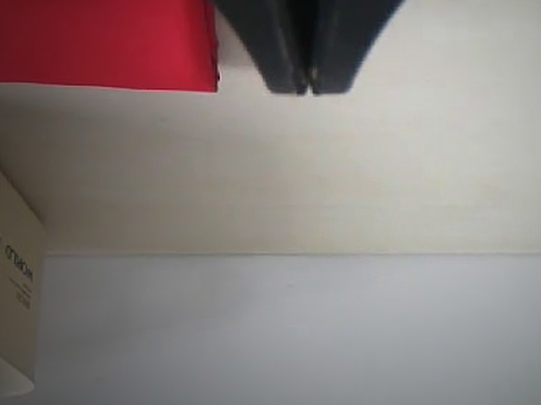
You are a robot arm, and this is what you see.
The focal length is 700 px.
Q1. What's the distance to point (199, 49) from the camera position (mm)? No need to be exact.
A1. About 405 mm

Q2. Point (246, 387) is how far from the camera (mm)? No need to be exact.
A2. About 640 mm

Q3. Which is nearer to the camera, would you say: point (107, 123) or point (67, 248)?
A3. Point (107, 123)

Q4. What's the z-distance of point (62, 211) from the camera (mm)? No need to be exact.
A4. About 614 mm

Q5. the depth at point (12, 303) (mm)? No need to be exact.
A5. About 529 mm

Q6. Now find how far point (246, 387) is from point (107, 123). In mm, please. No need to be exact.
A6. About 281 mm

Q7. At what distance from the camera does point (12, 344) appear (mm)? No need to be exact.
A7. About 517 mm

